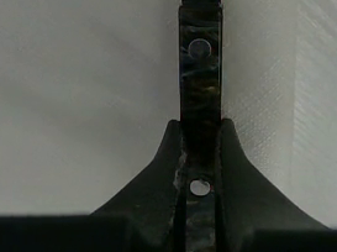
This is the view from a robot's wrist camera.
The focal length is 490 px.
straight-line distance the surface at [35, 116] to the surface at [256, 102] (centimeters) = 7.2
camera-to-surface at [12, 176] distance (centimeters) = 17.5
the surface at [164, 33] range from camera (centimeters) = 14.6
the surface at [7, 125] camera distance (centimeters) = 16.4
the surface at [256, 102] distance from viewpoint (centimeters) = 15.8
the surface at [264, 19] camera range (centimeters) = 14.3
the surface at [35, 116] camera depth (centimeters) = 16.2
the surface at [164, 33] to the surface at [7, 125] straight line (centimeters) = 6.1
